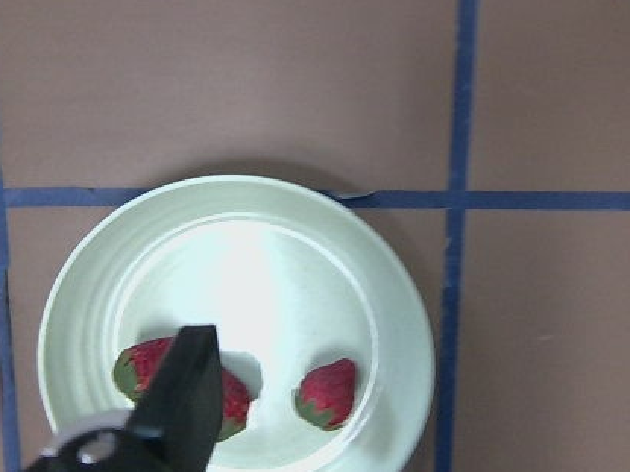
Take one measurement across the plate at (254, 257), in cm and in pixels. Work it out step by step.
Real size: about 19.5 cm
Edge pixels: (74, 249), (418, 439)
Size in the image = sqrt((418 - 74)^2 + (439 - 249)^2) = 393 px
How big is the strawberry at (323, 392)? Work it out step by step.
Real size: about 3.0 cm
Edge pixels: (320, 426), (327, 364)
Size in the image = sqrt((327 - 320)^2 + (426 - 364)^2) = 62 px
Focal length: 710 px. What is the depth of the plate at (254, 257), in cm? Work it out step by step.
Distance = focal length * real size / size in the image = 710 * 19.5 / 393 = 35.2 cm
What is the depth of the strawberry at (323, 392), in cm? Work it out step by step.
Distance = focal length * real size / size in the image = 710 * 3.0 / 62 = 34.4 cm
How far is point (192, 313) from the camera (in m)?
0.37
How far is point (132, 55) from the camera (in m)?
0.35
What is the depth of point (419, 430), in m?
0.36
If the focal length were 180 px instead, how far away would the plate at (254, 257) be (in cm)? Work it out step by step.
Distance = focal length * real size / size in the image = 180 * 19.5 / 393 = 8.9 cm
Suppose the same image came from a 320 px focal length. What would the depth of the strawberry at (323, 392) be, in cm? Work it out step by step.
Distance = focal length * real size / size in the image = 320 * 3.0 / 62 = 15.5 cm
